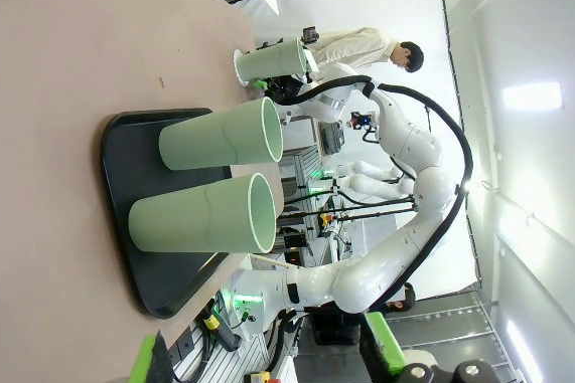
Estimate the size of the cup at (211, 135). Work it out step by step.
Real size: about 16.8 cm
Opposite edges: (159, 141), (280, 128)
Size in the image = sqrt((280 - 159)^2 + (141 - 128)^2) = 122 px
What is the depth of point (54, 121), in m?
0.305
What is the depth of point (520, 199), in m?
3.142
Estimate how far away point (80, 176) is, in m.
0.334
